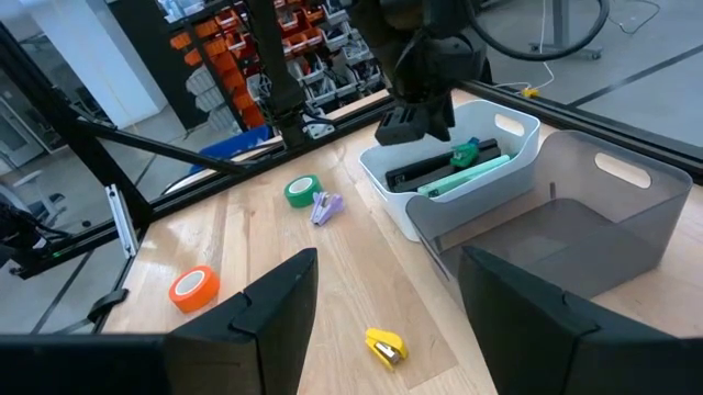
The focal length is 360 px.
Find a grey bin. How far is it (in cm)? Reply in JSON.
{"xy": [589, 217], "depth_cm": 36.3}
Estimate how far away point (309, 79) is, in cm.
233.1
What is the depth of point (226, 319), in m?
0.062
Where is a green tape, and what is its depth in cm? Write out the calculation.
Location: (303, 185)
Endpoints: (288, 199), (319, 183)
Size in the image = √((319 - 288)² + (199 - 183)²) = 35 px
Physical size ≈ 5.7 cm
Distance from the camera = focal length · physical size / size in the image = 360 · 5.7 / 35 = 58.6 cm
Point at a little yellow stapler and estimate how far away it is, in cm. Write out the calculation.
Location: (385, 341)
Endpoints: (372, 328), (400, 360)
Size in the image = √((400 - 372)² + (360 - 328)²) = 43 px
Physical size ≈ 3.6 cm
Distance from the camera = focal length · physical size / size in the image = 360 · 3.6 / 43 = 30.1 cm
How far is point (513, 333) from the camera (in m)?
0.076
